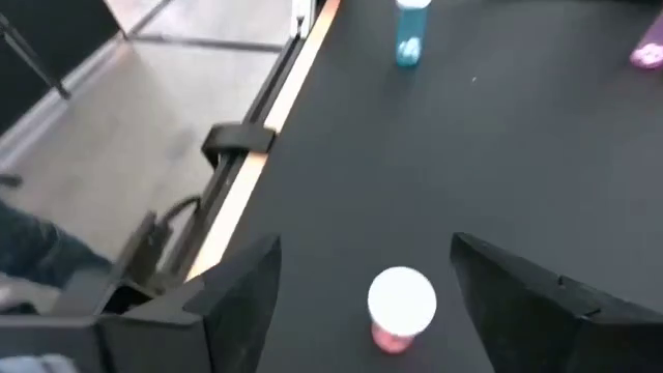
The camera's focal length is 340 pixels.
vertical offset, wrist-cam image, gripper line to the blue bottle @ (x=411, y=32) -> up: 80 mm
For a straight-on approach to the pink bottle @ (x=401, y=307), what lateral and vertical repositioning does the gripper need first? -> right: 17 mm, down: 36 mm
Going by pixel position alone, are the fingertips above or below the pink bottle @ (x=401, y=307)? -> above
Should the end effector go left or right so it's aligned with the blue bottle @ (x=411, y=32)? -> right
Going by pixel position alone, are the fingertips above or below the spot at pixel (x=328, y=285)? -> above
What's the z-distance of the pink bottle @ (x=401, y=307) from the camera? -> approx. 134 mm
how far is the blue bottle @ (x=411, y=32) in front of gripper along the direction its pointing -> approx. 222 mm
